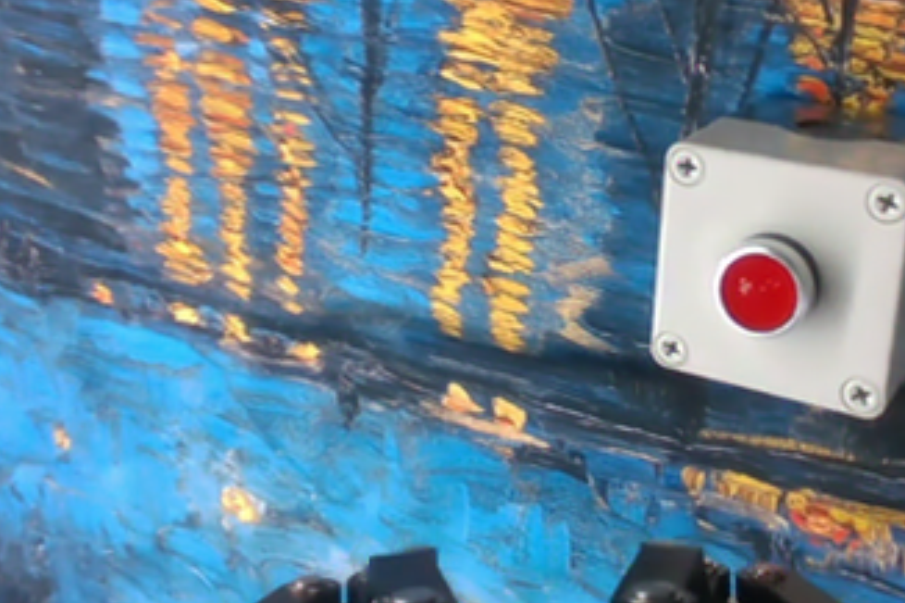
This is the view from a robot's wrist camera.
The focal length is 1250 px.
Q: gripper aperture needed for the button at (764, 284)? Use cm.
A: My estimate is 2.8 cm.
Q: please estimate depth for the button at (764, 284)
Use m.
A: Its depth is about 0.364 m.
